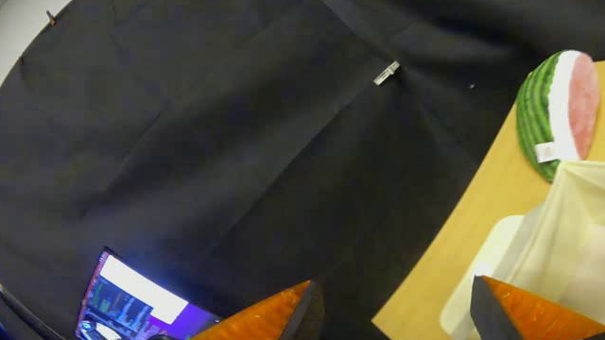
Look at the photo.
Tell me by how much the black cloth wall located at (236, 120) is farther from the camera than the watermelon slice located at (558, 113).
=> 603 mm
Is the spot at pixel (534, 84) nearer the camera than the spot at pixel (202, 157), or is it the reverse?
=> the spot at pixel (534, 84)
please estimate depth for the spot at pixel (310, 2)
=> 974 mm
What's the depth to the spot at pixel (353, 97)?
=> 998 mm
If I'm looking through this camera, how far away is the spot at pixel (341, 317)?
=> 1024 mm
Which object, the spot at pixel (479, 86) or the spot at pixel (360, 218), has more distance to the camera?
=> the spot at pixel (360, 218)
